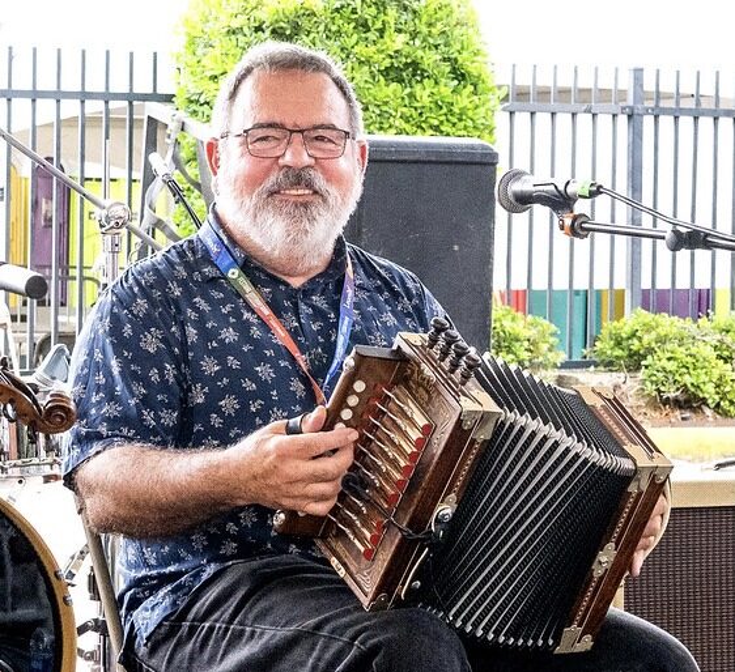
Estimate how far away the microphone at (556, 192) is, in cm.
296.3
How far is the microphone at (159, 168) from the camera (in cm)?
394.9
